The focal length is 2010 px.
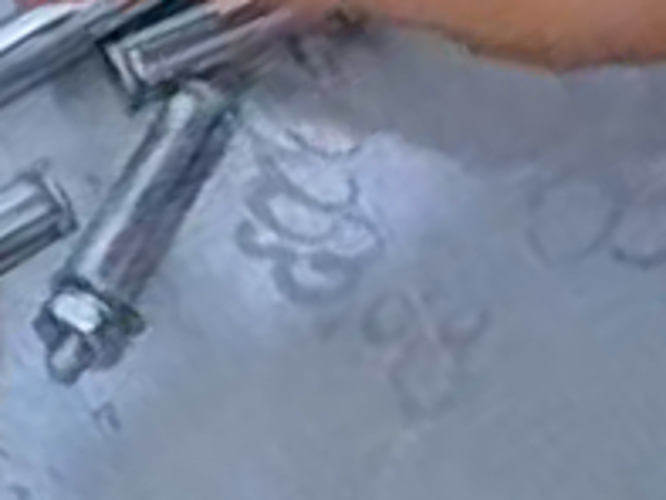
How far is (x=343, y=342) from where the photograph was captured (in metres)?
0.327

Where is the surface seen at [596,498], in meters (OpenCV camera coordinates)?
(0.042, 0.039, 0.320)

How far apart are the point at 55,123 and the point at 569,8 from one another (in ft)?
0.374

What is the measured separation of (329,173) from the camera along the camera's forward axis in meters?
0.339

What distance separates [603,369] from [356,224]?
47 millimetres

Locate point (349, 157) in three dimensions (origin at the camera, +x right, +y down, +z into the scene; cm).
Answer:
(0.3, -1.6, 34.1)

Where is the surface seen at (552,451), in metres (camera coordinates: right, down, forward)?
(0.035, 0.032, 0.323)

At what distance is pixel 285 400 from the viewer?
322 mm

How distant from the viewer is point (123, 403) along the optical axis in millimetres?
318

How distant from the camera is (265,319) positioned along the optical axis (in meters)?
0.328

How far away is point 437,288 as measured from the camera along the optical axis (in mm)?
334

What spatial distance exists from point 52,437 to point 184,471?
0.022 meters

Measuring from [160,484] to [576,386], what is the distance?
0.228 feet

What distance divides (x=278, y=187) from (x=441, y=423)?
4.9cm

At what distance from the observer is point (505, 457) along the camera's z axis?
12.67 inches

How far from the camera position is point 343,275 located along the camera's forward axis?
332mm

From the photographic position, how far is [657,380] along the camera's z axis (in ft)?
1.081

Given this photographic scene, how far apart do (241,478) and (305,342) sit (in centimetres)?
2.6
